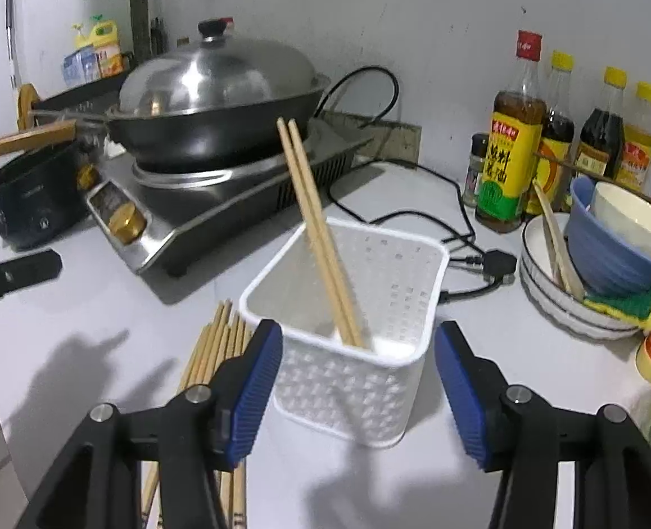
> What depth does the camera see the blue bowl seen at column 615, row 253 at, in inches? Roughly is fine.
9 in.
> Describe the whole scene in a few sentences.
A robot gripper with two black jaws and blue pads reaches over a white kitchen counter, where a white basket holds a pair of chopsticks and more chopsticks lie beside it. Behind them are a covered wok on a portable stove and a dark pot on the left. Sauce bottles and a group of bowls stand on the right.
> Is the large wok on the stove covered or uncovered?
Covered with a lid
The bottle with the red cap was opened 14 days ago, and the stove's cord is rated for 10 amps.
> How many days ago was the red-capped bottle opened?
The red-capped bottle was opened 14 days ago.
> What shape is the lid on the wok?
The lid is a round dome with a knob on top.
